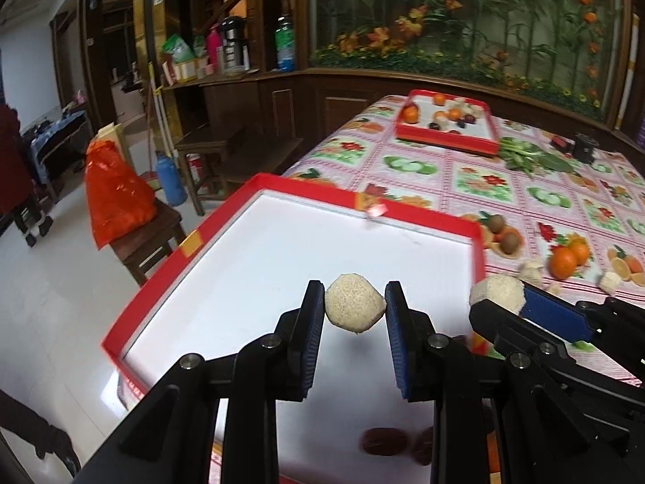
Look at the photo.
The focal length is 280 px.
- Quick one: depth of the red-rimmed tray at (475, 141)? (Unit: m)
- Estimated at 0.452m.
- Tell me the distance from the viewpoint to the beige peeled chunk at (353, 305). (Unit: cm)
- 11.3cm from the camera.
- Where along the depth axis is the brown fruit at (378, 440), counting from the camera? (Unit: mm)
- I'd say 126mm.
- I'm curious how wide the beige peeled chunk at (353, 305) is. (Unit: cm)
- roughly 2.6cm
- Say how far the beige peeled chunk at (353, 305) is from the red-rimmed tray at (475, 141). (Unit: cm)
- Close to 43.9cm.
